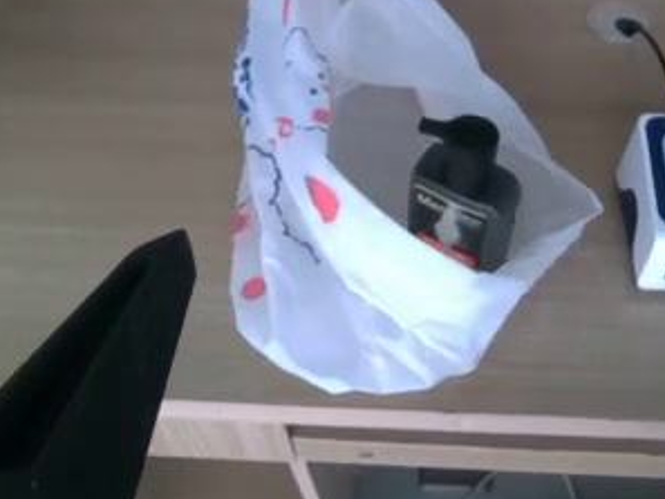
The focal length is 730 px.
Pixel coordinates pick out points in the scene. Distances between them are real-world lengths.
spatial distance pixel 247,363 to pixel 323,415:
6.1 centimeters
pixel 563,119 z-depth:
60.5 centimeters
true distance pixel 43,68 to pixel 88,327:
63.5 centimeters
pixel 43,68 or pixel 504,209 nearer camera:
pixel 504,209
depth reading for pixel 247,363:
48.8 centimeters
proximity winner pixel 323,415 vs pixel 88,327:
pixel 88,327
